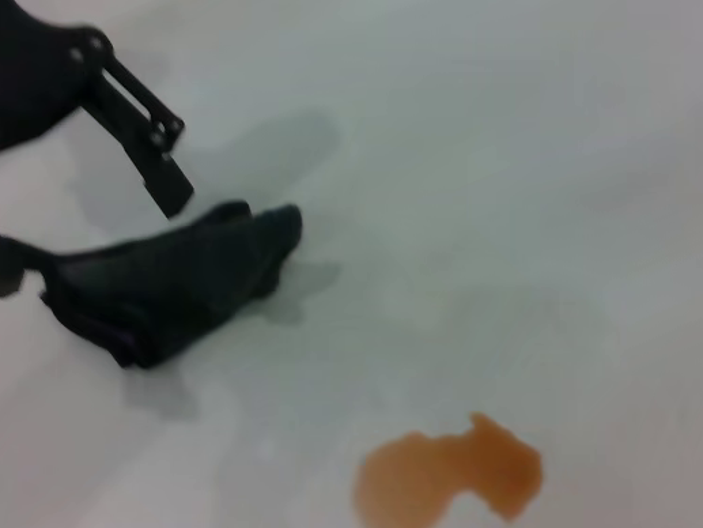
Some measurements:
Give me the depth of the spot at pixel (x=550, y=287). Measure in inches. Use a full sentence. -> From where the picture was taken, the spot at pixel (x=550, y=287) is about 15.0 in away.
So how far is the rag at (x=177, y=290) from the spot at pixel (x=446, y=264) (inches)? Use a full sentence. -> Between the rag at (x=177, y=290) and the spot at pixel (x=446, y=264), the distance is 5.1 in.
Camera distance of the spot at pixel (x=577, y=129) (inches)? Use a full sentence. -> The spot at pixel (x=577, y=129) sits 18.1 in from the camera.
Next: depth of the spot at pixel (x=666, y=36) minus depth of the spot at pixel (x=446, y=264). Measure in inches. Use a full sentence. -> Taking the spot at pixel (x=446, y=264) as the reference, the spot at pixel (x=666, y=36) is farther away by 4.2 in.
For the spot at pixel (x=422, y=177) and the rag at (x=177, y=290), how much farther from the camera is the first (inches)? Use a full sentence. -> Relative to the camera, the spot at pixel (x=422, y=177) is deeper than the rag at (x=177, y=290) by 2.8 in.
